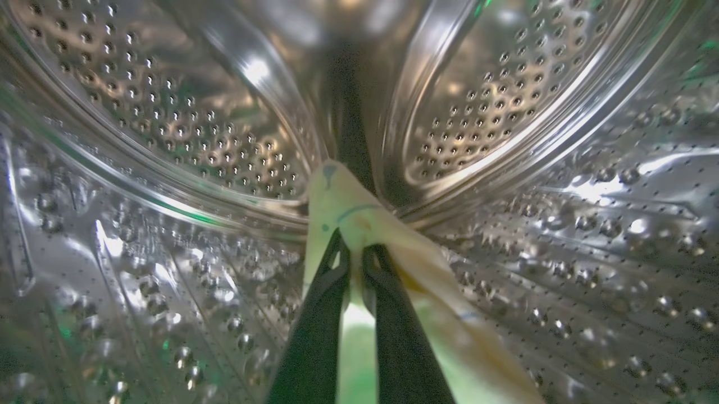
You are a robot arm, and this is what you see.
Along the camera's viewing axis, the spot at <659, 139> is 0.15 m out.
